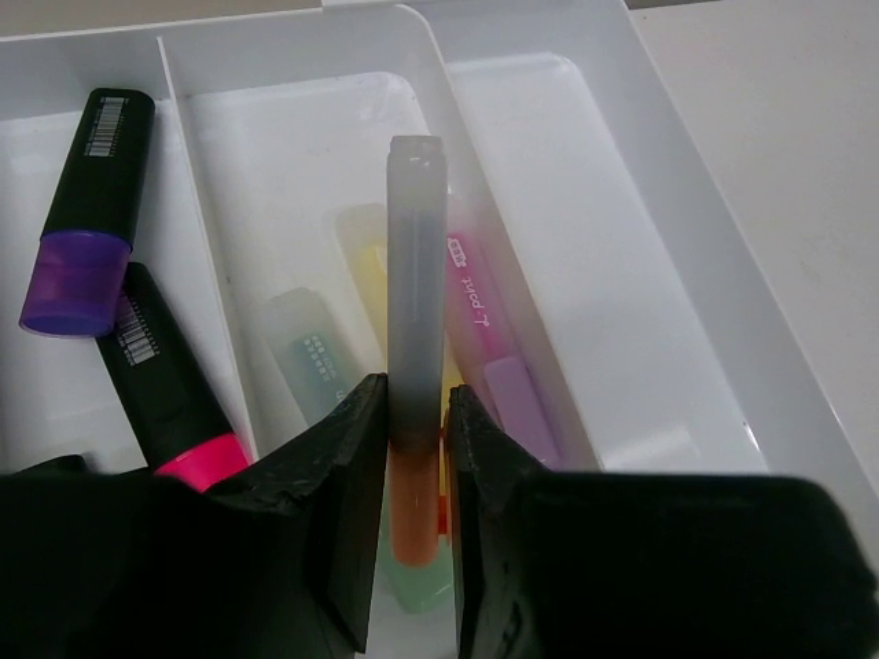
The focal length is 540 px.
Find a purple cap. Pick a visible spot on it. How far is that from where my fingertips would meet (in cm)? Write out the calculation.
Where the fingertips would meet: at (417, 394), depth ~ 14.9 cm
Purple cap: at (77, 275), depth ~ 17.0 cm
Ahead = object depth - fingertip depth = 17.0 - 14.9 = 2.1 cm
Right of the fingertips ~ -10.9 cm
Down from the fingertips ~ -3.5 cm
Distance = sqrt(ahead**2 + right**2 + down**2) = sqrt(2.1**2 + (-10.9)**2 + (-3.5)**2) = 11.6 cm
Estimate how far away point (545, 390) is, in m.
0.195
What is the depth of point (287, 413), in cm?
19.0
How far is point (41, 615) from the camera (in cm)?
2.8
